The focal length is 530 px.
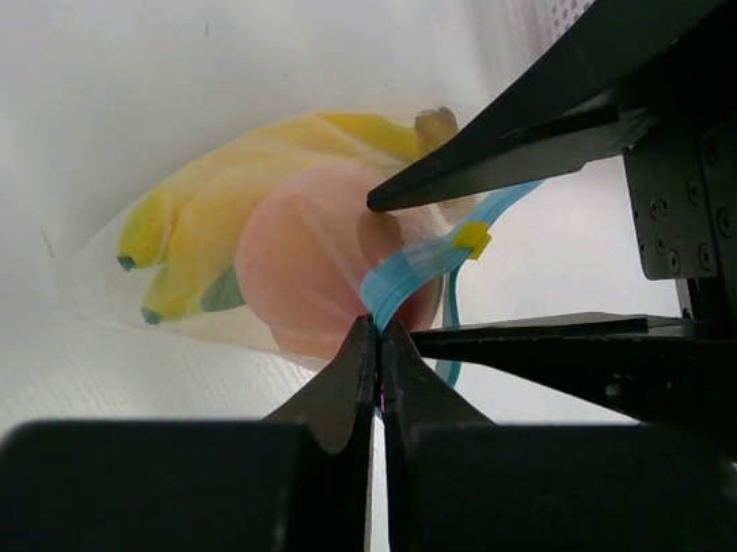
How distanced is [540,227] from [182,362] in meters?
0.27

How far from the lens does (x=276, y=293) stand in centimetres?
17.9

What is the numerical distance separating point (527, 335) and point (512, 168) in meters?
0.05

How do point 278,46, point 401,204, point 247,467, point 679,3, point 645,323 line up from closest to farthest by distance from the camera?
point 247,467 → point 679,3 → point 645,323 → point 401,204 → point 278,46

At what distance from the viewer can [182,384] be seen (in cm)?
30.3

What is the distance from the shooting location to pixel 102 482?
1.25 inches

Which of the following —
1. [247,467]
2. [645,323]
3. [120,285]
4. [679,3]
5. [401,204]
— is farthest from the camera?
[120,285]

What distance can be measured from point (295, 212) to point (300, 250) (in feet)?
0.04

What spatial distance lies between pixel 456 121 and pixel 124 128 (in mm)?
216

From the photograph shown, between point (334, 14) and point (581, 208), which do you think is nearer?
point (334, 14)

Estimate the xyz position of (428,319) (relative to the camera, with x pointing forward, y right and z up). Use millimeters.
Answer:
(161, 18, -13)

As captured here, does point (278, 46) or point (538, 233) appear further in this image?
point (538, 233)

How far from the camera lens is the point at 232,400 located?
1.024 ft

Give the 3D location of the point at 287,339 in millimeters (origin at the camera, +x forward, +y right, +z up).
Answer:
(182, -28, -22)

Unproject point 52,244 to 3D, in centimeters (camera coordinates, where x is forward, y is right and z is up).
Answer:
(28.5, -16.8, 1.7)

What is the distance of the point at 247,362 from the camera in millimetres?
316

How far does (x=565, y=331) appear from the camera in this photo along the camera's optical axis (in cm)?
11.7

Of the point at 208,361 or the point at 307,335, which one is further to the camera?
the point at 208,361

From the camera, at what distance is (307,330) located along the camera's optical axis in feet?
0.57

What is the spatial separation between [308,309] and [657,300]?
1.209ft

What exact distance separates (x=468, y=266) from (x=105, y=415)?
9.53 inches

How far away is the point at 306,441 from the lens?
37mm

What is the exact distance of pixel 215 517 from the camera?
0.03 m
